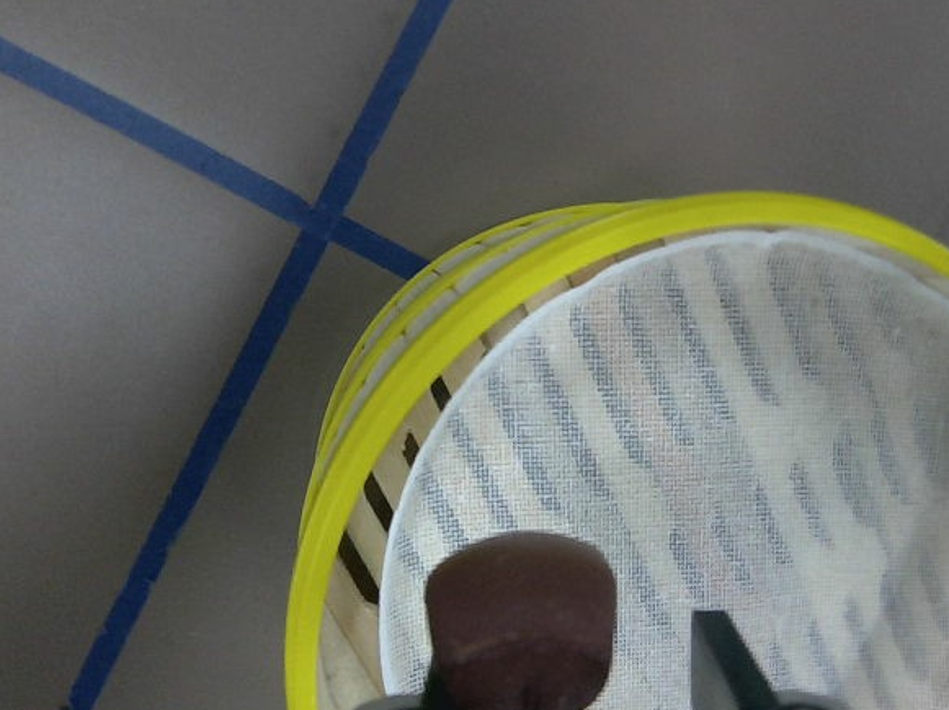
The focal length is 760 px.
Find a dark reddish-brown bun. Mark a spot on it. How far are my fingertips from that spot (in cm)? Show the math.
Where the fingertips would meet: at (583, 655), depth ~ 16.0 cm
Dark reddish-brown bun: at (521, 603), depth ~ 12.0 cm
Forward = object depth - fingertip depth = 12.0 - 16.0 = -4.0 cm
Right of the fingertips ~ -1.3 cm
Down from the fingertips ~ -2.3 cm
Straight-line distance = sqrt(forward**2 + right**2 + down**2) = sqrt((-4.0)**2 + (-1.3)**2 + (-2.3)**2) = 4.8 cm
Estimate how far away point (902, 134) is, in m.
0.30
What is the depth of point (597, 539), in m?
0.22
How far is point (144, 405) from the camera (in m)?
0.27
